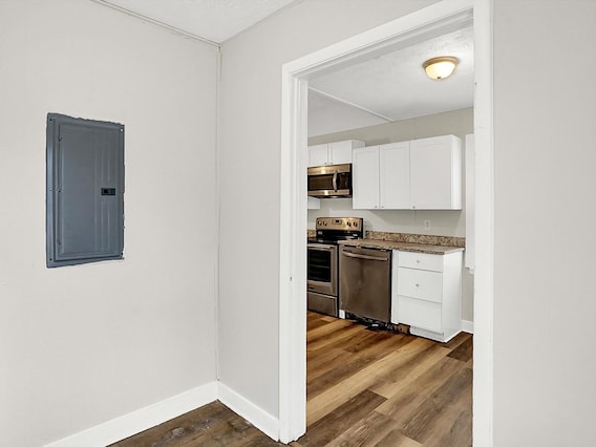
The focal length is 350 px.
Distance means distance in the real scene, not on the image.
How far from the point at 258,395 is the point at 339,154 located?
3415 millimetres

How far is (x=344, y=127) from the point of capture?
4.98 meters

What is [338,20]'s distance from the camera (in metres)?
1.80

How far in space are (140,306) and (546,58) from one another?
90.7 inches

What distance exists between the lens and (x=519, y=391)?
4.21 ft

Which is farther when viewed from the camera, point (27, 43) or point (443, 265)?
point (443, 265)

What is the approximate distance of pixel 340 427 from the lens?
2236mm

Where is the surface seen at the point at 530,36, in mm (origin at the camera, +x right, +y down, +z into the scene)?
(800, -647, 1250)

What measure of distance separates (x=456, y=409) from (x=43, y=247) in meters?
2.77

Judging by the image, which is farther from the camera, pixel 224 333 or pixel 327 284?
pixel 327 284

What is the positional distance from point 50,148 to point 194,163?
32.8 inches

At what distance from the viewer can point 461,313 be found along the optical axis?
4135mm

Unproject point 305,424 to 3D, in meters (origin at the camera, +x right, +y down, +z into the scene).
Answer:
(0.05, 1.25, 2.19)

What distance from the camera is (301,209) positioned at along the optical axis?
2.11 meters

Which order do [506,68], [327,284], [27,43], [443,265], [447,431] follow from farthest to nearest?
[327,284], [443,265], [447,431], [27,43], [506,68]

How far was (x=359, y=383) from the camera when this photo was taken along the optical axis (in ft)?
9.26

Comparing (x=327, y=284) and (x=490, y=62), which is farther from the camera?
(x=327, y=284)

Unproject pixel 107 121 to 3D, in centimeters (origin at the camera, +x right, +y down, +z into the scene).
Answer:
(-109, -59, 197)

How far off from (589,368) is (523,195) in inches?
23.1

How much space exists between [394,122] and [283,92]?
2964 millimetres

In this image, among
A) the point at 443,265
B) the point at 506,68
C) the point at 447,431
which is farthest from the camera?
the point at 443,265

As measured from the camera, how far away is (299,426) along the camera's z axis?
6.94 ft

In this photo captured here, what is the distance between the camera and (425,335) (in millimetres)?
3905
